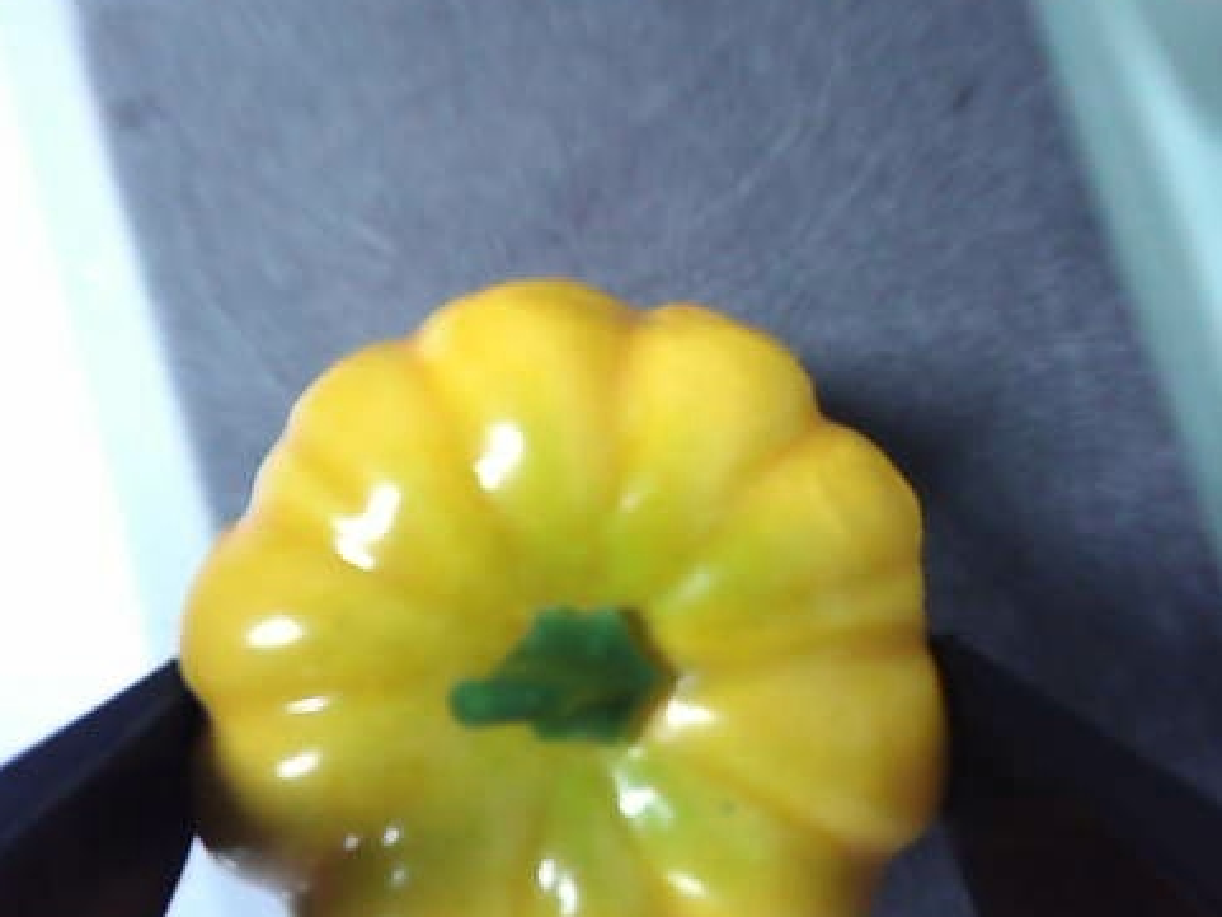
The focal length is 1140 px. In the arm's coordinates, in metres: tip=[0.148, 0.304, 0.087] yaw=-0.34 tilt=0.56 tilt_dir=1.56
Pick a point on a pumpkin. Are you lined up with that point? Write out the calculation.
Pumpkin: at (572, 641)
Going straight down, the gripper lands at: (575, 682)
Offset right in the picture ≈ 0.004 m
Offset up in the picture ≈ 0.006 m
Picture right, in the arm's axes = (cos(yaw), sin(yaw)) = (cos(-0.34), sin(-0.34)) = (0.943, -0.333)
Picture up, in the arm's axes = (-sin(yaw), cos(yaw)) = (0.333, 0.943)
Move = offset right · picture right + offset up · picture up = 0.004 · (0.943, -0.333) + 0.006 · (0.333, 0.943) = (0.006, 0.004) m
New position = tip + move = (0.148, 0.304) + (0.006, 0.004) = (0.154, 0.308) m
Distance to move = √(0.006² + 0.004²) = 0.007 m
Lined up (within 0.02 m)? 0.007 < 0.02, so yes
